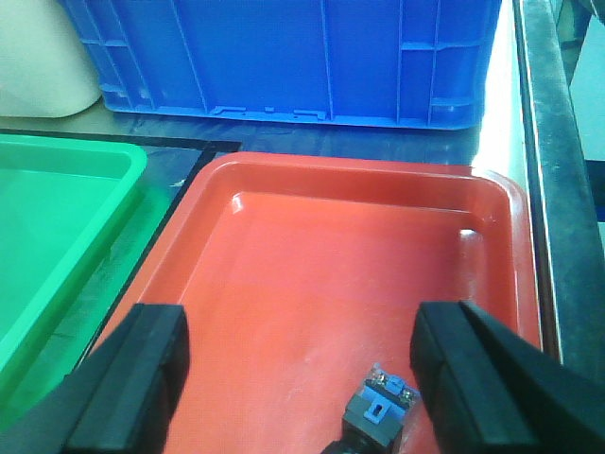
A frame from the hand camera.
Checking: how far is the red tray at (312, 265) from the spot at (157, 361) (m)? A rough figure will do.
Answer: 0.26
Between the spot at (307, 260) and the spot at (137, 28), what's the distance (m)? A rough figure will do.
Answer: 0.28
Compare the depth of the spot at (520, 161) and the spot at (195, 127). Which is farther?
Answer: spot at (195, 127)
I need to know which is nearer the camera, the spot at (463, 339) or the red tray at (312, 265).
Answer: spot at (463, 339)
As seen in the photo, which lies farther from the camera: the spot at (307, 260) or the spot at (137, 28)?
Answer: spot at (137, 28)
